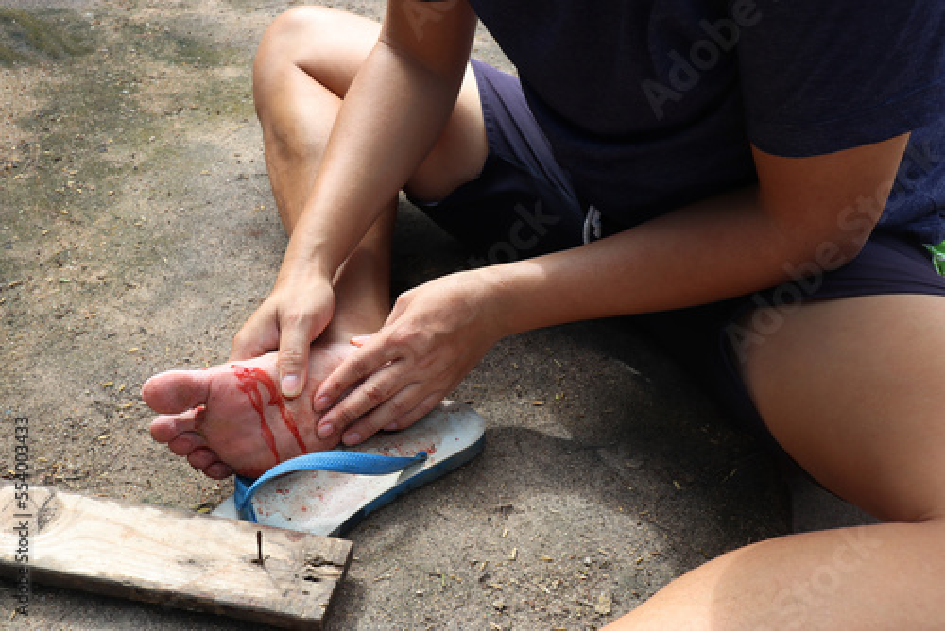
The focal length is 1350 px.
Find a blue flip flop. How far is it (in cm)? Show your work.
Location: (358, 475)
Edge pixels: (214, 514), (484, 429)
Apparent size = sqrt((484 - 214)**2 + (514 - 429)**2) = 283 px
Real size ~ 23.0 cm
Distance = focal length * real size / apparent size = 1350 * 23.0 / 283 = 109.7 cm
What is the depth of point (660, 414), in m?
1.21
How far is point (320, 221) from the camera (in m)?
1.16
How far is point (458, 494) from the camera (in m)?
1.12
